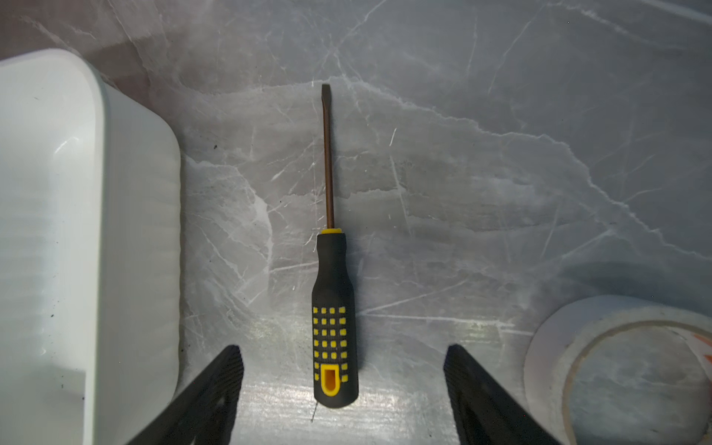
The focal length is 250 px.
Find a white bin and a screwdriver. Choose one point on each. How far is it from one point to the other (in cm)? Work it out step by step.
White bin: at (60, 399), depth ≈ 20.3 cm
Screwdriver: at (332, 294), depth ≈ 14.5 cm
Difference across the image ≈ 24.6 cm
Depth difference = 20.3 − 14.5 = 5.8 cm
Straight-line distance = √(difference across the image² + depth difference²) = √(24.6² + 5.8²) = 25.3 cm
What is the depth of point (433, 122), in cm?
16.3
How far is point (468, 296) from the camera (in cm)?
15.1
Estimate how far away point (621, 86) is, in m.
0.142
